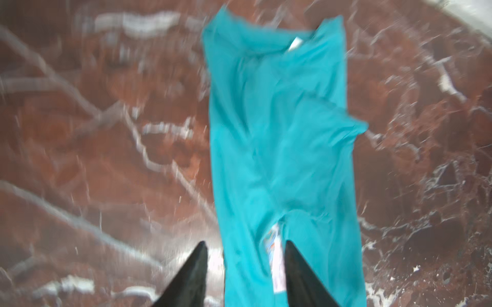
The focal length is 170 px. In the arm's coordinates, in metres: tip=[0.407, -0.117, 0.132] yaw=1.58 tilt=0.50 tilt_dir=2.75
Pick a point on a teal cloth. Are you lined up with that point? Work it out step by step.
Teal cloth: pixel (284, 131)
Where the gripper would land: (223, 196)
Gap right in the image ≈ 0.080 m
Gap up in the image ≈ 0.074 m
Image right, in the arm's axes = (cos(yaw), sin(yaw)) = (cos(1.58), sin(1.58)) = (-0.009, 1.000)
Image up, in the arm's axes = (-sin(yaw), cos(yaw)) = (-1.000, -0.009)
Move = gap right × image right + gap up × image up = 0.080 × (-0.009, 1.000) + 0.074 × (-1.000, -0.009) = (-0.075, 0.079) m
New position = tip + move = (0.407, -0.117) + (-0.075, 0.079) = (0.332, -0.038) m
Distance to move = √((-0.075)² + 0.079²) = 0.109 m
Lined up (within 0.02 m)? 0.109 ≥ 0.02, so no
